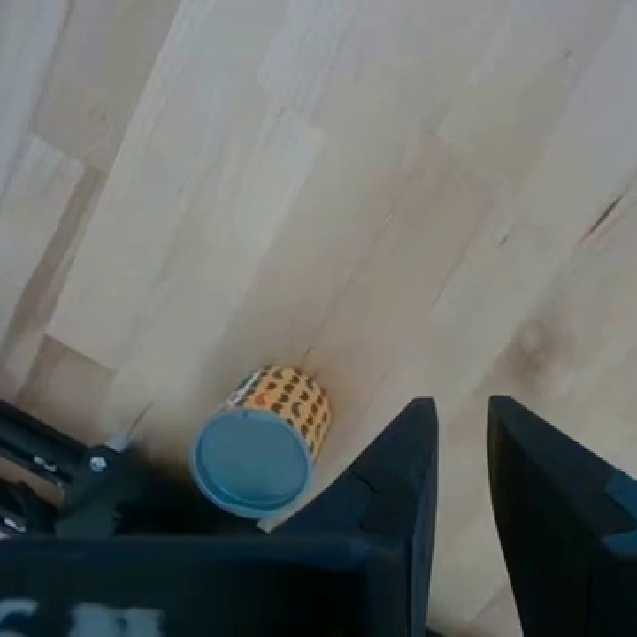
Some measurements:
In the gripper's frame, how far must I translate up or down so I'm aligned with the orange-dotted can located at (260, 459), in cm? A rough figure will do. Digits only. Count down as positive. 11
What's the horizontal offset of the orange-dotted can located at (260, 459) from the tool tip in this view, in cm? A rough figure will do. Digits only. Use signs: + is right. -8
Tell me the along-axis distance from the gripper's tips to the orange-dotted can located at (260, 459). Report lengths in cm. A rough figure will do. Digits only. 16
